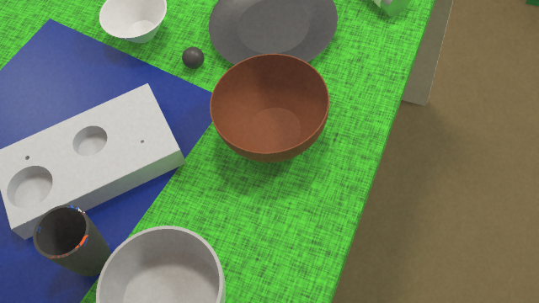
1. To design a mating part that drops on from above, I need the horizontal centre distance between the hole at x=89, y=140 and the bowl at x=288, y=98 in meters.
0.220
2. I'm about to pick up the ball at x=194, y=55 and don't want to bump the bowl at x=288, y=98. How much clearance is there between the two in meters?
0.077
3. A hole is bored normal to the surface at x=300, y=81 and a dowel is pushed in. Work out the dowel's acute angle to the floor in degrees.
26
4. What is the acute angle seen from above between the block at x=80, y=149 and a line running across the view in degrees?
26
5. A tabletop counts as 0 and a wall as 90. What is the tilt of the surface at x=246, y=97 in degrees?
50
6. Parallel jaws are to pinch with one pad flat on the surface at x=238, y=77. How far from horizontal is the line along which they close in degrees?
14
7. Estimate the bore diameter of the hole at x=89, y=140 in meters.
0.043
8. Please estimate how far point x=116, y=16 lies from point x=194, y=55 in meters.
0.140
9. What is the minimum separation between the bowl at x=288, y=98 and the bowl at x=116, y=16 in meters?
0.140
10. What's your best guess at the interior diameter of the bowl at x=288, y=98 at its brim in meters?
0.134
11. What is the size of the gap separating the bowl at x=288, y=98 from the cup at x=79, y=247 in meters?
0.164
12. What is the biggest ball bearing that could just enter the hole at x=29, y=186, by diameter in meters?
0.055
